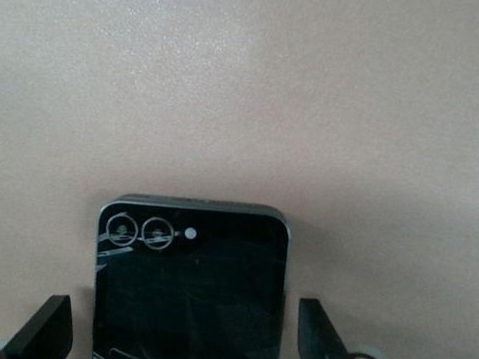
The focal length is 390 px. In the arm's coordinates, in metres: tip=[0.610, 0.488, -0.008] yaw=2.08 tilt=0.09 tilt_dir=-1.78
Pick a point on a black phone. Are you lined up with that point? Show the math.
Black phone: at (190, 284)
Where the gripper would land: (188, 307)
Offset right in the picture ≈ 0.003 m
Offset up in the picture ≈ 0.017 m
Picture right, in the arm's axes = (cos(yaw), sin(yaw)) = (cos(2.08), sin(2.08)) = (-0.487, 0.873)
Picture up, in the arm's axes = (-sin(yaw), cos(yaw)) = (-0.873, -0.487)
Move = offset right * picture right + offset up * picture up = 0.003 * (-0.487, 0.873) + 0.017 * (-0.873, -0.487) = (-0.016, -0.006) m
Goal = tip + move = (0.610, 0.488) + (-0.016, -0.006) = (0.594, 0.482) m
Length of the move = sqrt((-0.016)^2 + (-0.006)^2) = 0.017 m
Lined up (within 0.02 m)? 0.017 < 0.02, so yes
